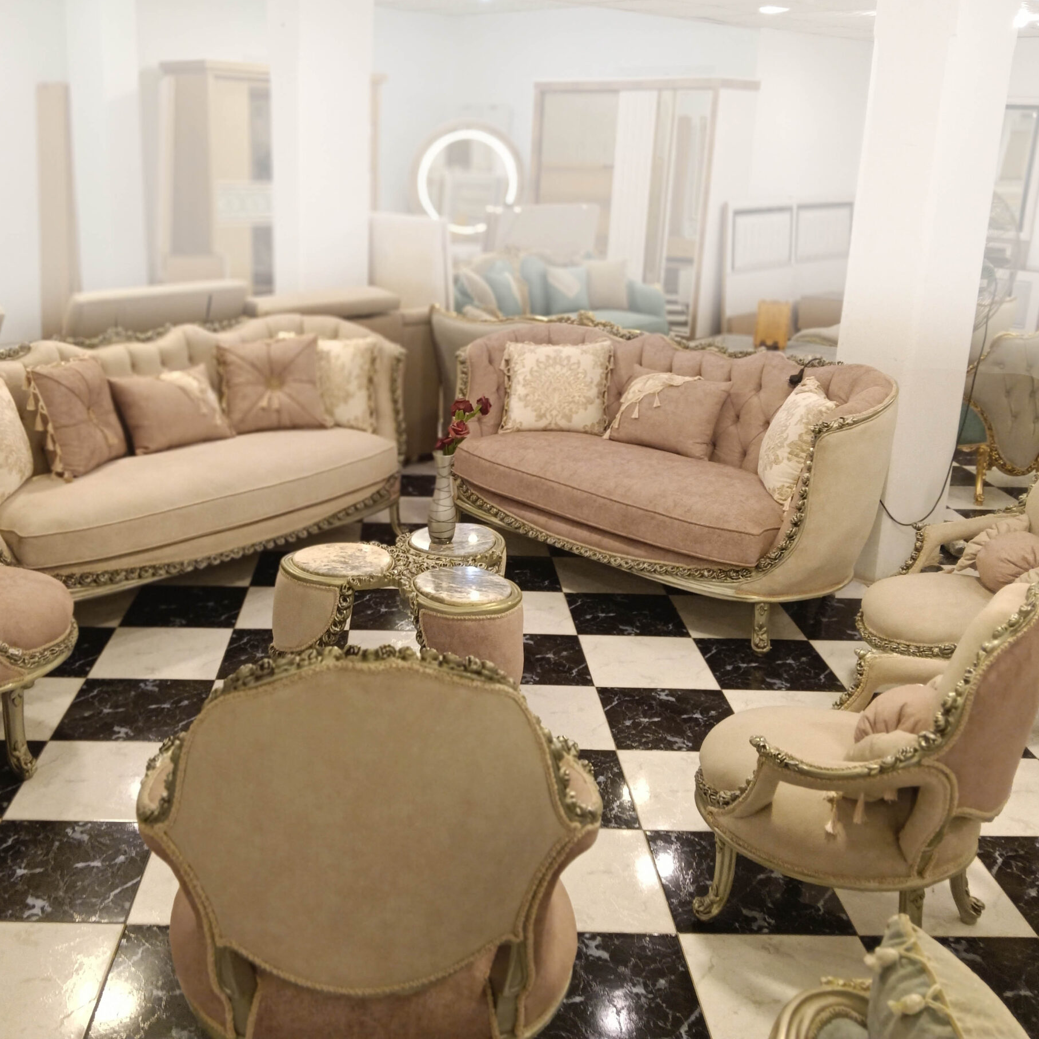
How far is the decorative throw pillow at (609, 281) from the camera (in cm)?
875.0
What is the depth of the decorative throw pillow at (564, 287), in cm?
905.7
